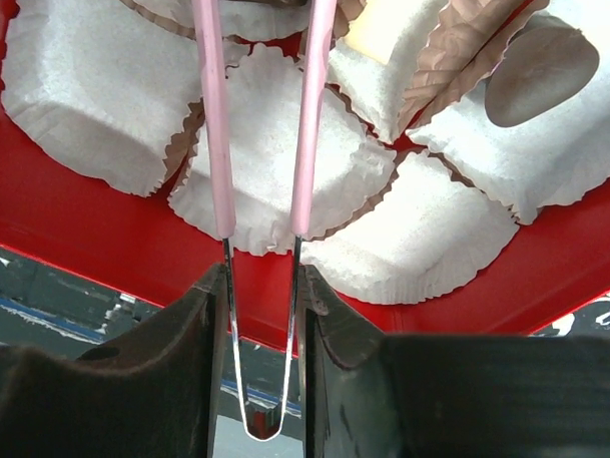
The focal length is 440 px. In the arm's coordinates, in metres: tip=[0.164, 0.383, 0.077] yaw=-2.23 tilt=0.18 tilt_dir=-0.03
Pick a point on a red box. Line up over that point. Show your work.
Red box: at (9, 207)
Spot straight below the gripper: (278, 181)
Offset right in the picture: about -0.089 m
Offset up in the picture: about 0.016 m (as if seen from straight overhead; perspective puts the point's pixel below the landing spot)
Picture right, in the arm's axes = (cos(yaw), sin(yaw)) = (cos(-2.23), sin(-2.23)) = (-0.612, -0.790)
Picture up, in the arm's axes = (-sin(yaw), cos(yaw)) = (0.790, -0.612)
Move = offset right * picture right + offset up * picture up = -0.089 * (-0.612, -0.790) + 0.016 * (0.790, -0.612) = (0.067, 0.061) m
Target = tip + move = (0.164, 0.383) + (0.067, 0.061) = (0.231, 0.444) m
Length of the move = sqrt(0.067^2 + 0.061^2) = 0.091 m
Lined up already (within 0.02 m)? 0.091 >= 0.02, so no
